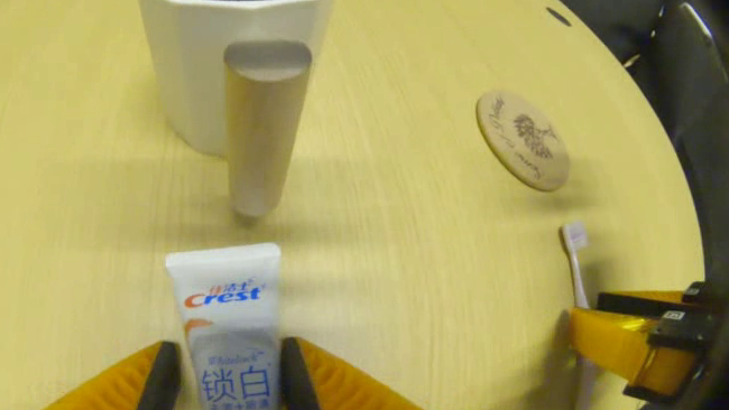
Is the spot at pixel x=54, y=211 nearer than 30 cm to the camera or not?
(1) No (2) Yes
2
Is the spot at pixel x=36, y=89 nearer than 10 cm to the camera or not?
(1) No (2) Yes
1
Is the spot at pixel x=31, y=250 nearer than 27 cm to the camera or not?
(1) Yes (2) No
1
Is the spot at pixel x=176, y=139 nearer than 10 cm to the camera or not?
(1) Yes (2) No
2
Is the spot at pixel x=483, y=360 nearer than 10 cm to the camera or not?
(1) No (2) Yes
1
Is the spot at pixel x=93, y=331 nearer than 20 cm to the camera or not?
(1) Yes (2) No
1
